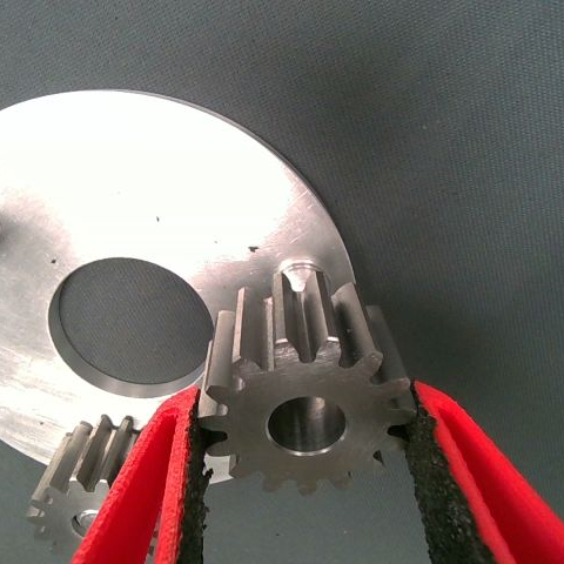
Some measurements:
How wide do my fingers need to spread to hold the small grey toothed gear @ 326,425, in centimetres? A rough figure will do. 4
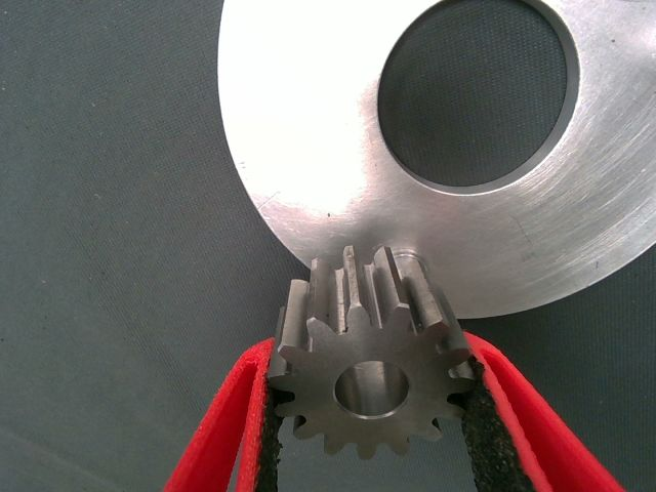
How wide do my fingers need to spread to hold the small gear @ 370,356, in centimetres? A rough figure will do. 4
